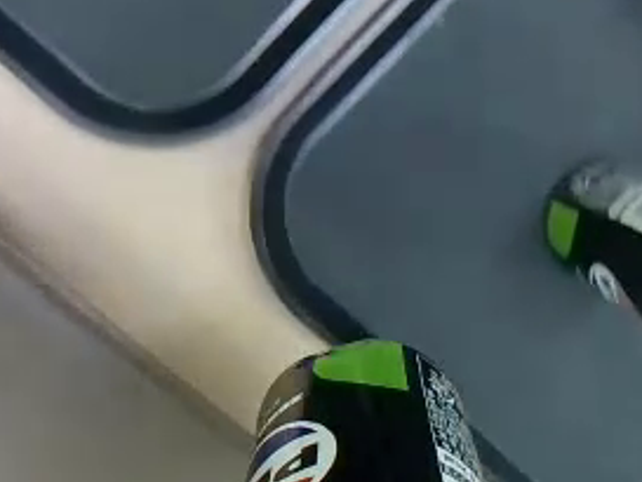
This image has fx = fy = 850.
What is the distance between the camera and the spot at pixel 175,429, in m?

0.359 metres

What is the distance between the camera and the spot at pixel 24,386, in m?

0.347 metres

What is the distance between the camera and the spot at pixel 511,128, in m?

0.346 metres

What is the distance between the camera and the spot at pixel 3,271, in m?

0.334 metres

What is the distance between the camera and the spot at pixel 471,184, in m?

0.350 metres

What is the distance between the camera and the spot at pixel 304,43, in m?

0.328 metres

